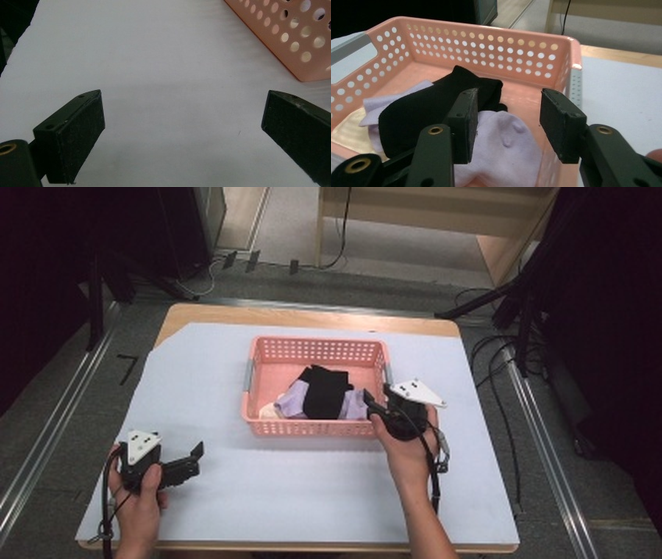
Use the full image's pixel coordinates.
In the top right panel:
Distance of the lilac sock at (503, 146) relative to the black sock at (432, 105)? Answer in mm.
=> 92
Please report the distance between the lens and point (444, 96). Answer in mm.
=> 209
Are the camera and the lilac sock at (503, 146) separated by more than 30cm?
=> no
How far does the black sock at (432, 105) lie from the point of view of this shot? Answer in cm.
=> 19.5
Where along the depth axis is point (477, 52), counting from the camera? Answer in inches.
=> 10.3
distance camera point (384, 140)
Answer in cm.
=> 16.2
